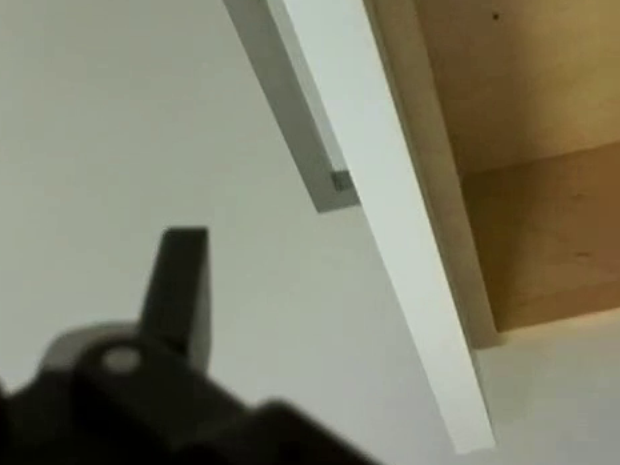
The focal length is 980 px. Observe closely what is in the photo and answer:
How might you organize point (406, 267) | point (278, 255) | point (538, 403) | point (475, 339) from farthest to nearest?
point (278, 255)
point (538, 403)
point (475, 339)
point (406, 267)

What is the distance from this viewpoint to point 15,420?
0.369 ft

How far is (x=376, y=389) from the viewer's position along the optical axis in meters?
0.522

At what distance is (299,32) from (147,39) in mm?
479

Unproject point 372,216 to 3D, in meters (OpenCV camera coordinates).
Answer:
(0.020, -0.005, 0.313)

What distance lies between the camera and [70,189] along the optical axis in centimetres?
64.0

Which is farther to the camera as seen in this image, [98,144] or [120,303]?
[98,144]

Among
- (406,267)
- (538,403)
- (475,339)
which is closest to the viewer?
(406,267)

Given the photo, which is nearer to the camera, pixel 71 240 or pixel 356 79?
pixel 356 79

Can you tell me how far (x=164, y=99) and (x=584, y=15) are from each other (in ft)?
1.093

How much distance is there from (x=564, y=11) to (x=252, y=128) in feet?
0.873

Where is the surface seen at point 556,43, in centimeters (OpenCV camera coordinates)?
(10.7, -8.3, 42.4)

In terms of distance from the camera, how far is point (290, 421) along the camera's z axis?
0.320 feet

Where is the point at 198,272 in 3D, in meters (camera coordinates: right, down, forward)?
(-0.016, 0.006, 0.140)

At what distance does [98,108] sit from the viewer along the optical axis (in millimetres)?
677

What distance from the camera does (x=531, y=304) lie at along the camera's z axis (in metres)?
0.448

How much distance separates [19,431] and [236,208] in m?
0.491

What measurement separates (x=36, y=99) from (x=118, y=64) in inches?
2.51

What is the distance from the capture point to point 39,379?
4.76 inches

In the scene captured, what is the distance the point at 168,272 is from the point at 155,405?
0.035m

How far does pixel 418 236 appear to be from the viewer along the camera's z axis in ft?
1.066

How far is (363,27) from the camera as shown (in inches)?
9.83

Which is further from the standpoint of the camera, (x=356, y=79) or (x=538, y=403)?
(x=538, y=403)
